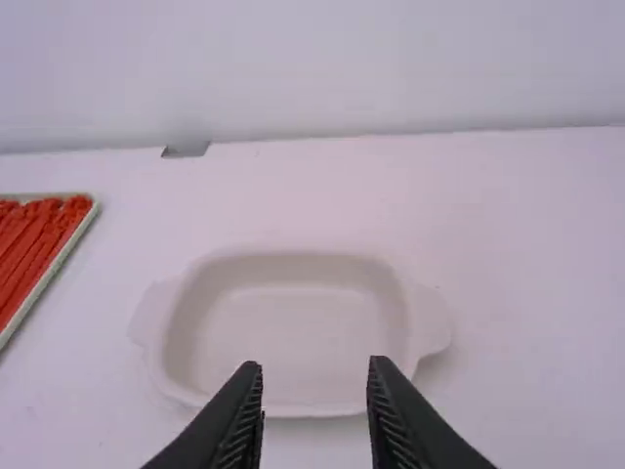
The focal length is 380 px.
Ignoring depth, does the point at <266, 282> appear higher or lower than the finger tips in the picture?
Higher.
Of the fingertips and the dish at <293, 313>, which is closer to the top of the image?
The dish at <293, 313>.
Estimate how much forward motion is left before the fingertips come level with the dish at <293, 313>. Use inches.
~8.1 inches.
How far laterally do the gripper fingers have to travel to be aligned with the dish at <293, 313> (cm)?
2.0 centimeters to the left.
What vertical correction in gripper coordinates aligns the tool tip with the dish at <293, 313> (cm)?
13.3 centimeters down.
